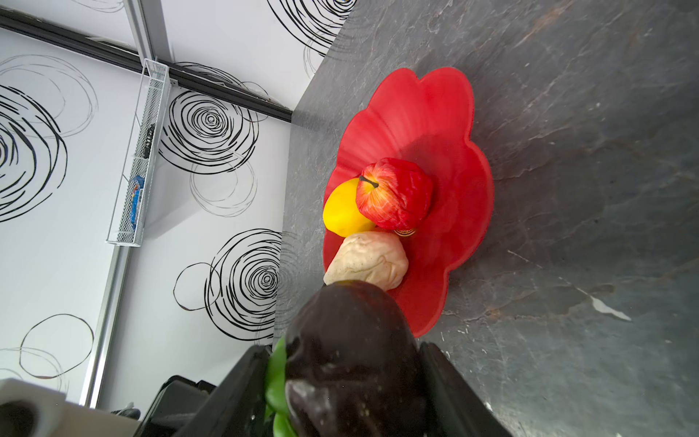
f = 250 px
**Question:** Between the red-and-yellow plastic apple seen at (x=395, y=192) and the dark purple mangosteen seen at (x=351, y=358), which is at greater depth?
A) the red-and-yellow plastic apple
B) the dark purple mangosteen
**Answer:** A)

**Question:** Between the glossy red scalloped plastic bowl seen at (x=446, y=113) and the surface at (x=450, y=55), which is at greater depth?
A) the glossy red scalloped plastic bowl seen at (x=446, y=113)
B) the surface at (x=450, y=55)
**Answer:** B)

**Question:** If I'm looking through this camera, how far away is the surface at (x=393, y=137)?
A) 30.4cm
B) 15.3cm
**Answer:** A)

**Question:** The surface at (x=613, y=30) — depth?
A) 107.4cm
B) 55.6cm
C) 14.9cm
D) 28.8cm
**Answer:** C)

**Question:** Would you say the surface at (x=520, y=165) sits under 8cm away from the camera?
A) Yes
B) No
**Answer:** B)

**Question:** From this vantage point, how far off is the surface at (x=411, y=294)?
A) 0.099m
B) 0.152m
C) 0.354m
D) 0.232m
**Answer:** D)

